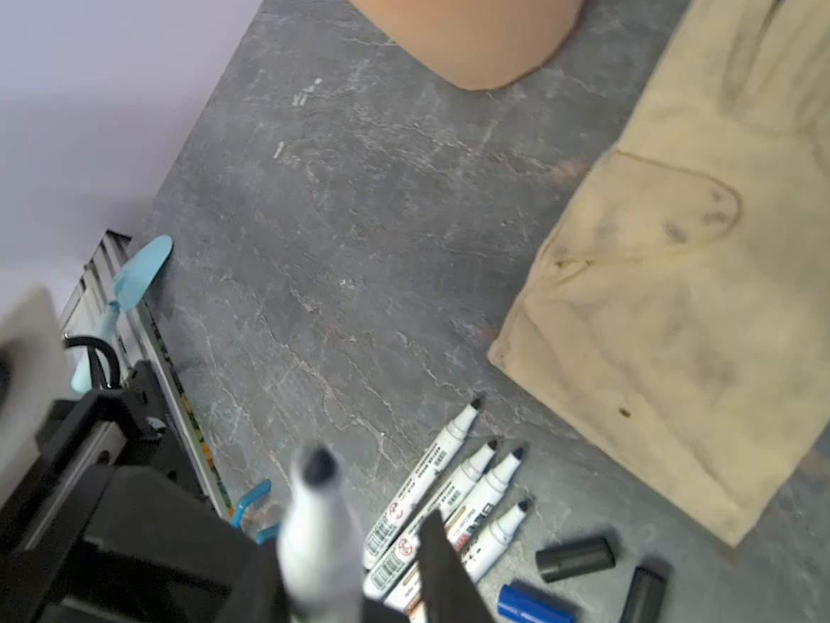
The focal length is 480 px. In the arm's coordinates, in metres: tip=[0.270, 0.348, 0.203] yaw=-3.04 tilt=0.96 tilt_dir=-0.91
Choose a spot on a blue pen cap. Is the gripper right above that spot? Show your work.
Blue pen cap: at (533, 614)
Spot straight below the gripper: (578, 493)
Gap right in the image ≈ -0.025 m
Gap up in the image ≈ -0.052 m
Image right, in the arm's axes = (cos(yaw), sin(yaw)) = (cos(-3.04), sin(-3.04)) = (-0.995, -0.101)
Image up, in the arm's axes = (-sin(yaw), cos(yaw)) = (0.101, -0.995)
Move = gap right · image right + gap up · image up = -0.025 · (-0.995, -0.101) + (-0.052) · (0.101, -0.995) = (0.020, 0.054) m
New position = tip + move = (0.270, 0.348) + (0.020, 0.054) = (0.290, 0.402) m
Length of the move = √(0.020² + 0.054²) = 0.058 m
Lined up (within 0.02 m)? 0.058 ≥ 0.02, so no
